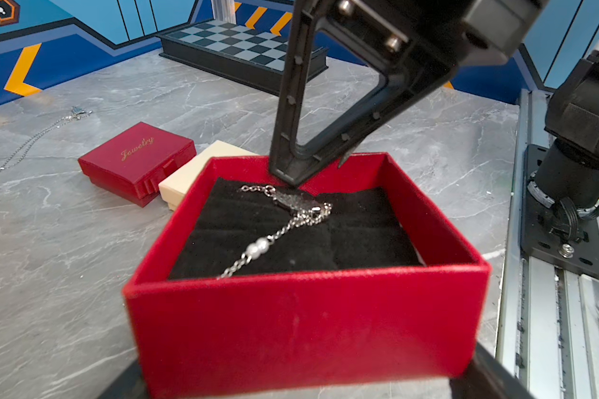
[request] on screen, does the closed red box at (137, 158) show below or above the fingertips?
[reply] The closed red box at (137, 158) appears above the fingertips in the photo.
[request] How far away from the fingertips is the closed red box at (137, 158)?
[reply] Something like 32.2 centimeters.
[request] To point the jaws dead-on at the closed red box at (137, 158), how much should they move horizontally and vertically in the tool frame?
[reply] Move 19.2 centimeters to the left and 6.3 centimeters down.
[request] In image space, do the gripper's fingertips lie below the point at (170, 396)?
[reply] No.
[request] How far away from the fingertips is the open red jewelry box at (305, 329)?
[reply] Something like 3.1 centimeters.
